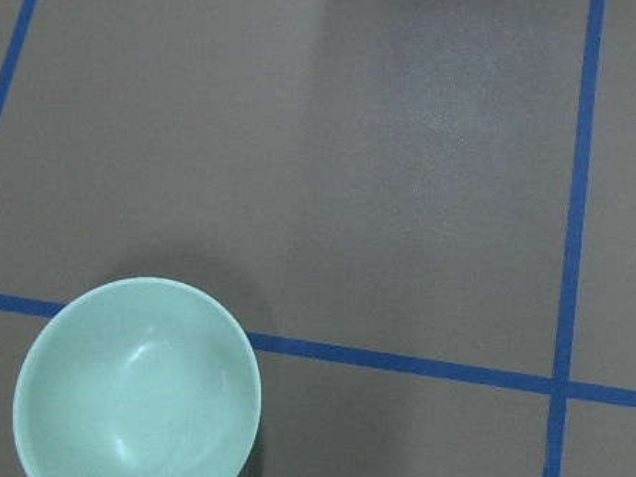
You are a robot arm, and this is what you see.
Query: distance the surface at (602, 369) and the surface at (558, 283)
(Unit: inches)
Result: It's about 2.3 in.
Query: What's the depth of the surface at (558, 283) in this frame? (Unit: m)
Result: The camera is 0.404 m from the surface at (558, 283).
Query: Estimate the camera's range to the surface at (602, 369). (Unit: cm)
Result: The camera is 38.8 cm from the surface at (602, 369).
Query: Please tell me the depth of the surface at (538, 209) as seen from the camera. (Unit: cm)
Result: Maybe 41.7 cm.
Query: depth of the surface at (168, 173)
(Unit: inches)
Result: Estimated at 17.7 in.
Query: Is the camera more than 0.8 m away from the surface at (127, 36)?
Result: no
